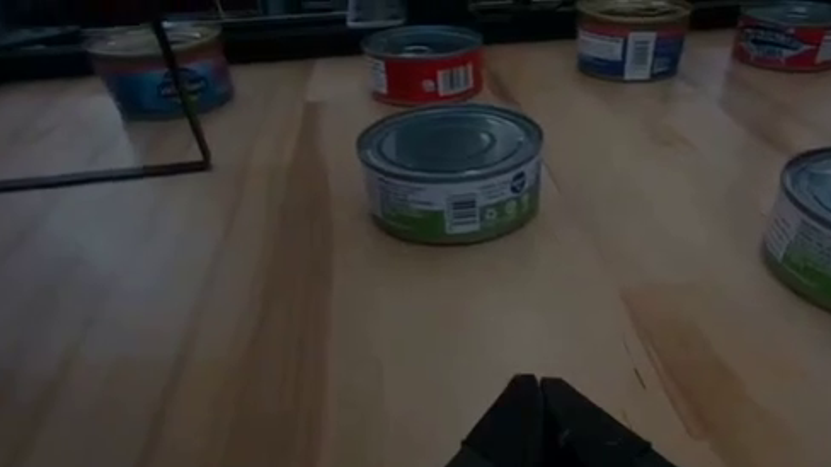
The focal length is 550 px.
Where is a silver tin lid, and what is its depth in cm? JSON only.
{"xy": [457, 142], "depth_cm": 24.7}
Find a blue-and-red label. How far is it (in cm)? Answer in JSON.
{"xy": [627, 55], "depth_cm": 39.5}
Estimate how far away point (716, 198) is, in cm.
26.8
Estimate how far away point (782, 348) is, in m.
0.186
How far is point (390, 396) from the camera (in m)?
0.173
